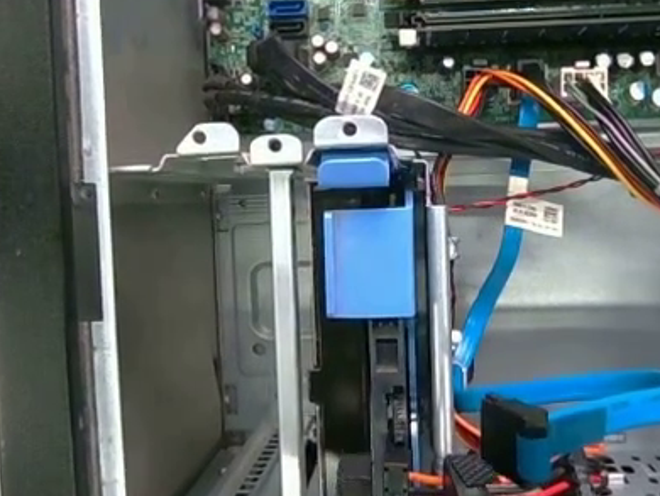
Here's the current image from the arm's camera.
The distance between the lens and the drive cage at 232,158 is 16.6 cm.
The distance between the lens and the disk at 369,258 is 16.0 cm.
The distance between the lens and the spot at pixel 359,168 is 15.4 cm.
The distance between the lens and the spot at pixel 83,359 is 15.8 cm.
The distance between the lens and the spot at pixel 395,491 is 15.9 cm.
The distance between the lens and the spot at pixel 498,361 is 31.5 cm.
